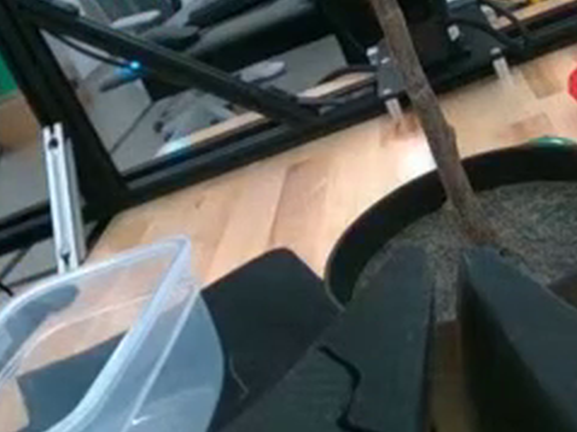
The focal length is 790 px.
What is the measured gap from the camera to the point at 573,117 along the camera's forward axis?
0.561 m

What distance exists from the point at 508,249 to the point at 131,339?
0.537 ft

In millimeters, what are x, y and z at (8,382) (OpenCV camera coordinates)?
(-145, 86, 441)

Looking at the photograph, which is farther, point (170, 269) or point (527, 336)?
point (170, 269)

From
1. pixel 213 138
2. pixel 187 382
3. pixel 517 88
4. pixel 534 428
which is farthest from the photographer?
pixel 213 138

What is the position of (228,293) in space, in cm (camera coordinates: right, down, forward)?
(-3.8, 5.0, 53.0)

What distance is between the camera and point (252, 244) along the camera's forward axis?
61.4cm

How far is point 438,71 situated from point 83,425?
52.0 cm

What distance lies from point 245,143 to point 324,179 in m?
0.152

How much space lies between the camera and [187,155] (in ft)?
2.765

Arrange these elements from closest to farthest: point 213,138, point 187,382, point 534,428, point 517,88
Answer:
point 534,428 < point 187,382 < point 517,88 < point 213,138

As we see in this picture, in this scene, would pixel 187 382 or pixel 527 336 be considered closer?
pixel 527 336

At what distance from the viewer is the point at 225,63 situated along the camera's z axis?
1144 millimetres

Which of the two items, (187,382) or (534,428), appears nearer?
(534,428)

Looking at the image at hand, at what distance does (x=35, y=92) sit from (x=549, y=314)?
755mm

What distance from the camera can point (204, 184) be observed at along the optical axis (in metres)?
0.782

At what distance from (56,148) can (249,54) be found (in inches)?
16.72

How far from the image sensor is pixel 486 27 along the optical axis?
0.733m

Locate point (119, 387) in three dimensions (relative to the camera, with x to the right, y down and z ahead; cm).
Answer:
(-6.5, 6.6, 32.5)

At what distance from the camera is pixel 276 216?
640mm

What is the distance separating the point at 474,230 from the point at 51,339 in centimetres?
27.3

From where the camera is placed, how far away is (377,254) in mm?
331

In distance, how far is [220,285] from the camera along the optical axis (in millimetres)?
544
